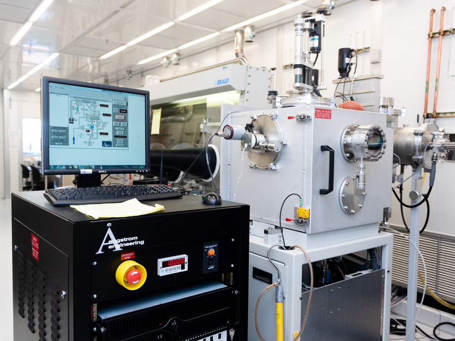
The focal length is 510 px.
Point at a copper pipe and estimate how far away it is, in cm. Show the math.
Position in the image: (439, 59)
Endpoints: (434, 112), (442, 7)
Apparent span = √((442 - 434)² + (112 - 7)²) = 105 px
True span ≈ 68.7 cm
Depth = focal length · true span / apparent span = 510 · 68.7 / 105 = 333.7 cm
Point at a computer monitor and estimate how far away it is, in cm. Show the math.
Position in the image: (93, 128)
Endpoints: (41, 116), (149, 143)
Apparent span = √((149 - 41)² + (143 - 116)²) = 111 px
True span ≈ 39.2 cm
Depth = focal length · true span / apparent span = 510 · 39.2 / 111 = 180.1 cm
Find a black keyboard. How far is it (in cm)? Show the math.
Position in the image: (109, 194)
Endpoints: (45, 197), (179, 193)
Apparent span = √((179 - 45)² + (197 - 193)²) = 134 px
True span ≈ 44.7 cm
Depth = focal length · true span / apparent span = 510 · 44.7 / 134 = 170.1 cm
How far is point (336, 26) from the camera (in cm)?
421.5
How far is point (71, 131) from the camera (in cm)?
175.3
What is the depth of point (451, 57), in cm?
328.8
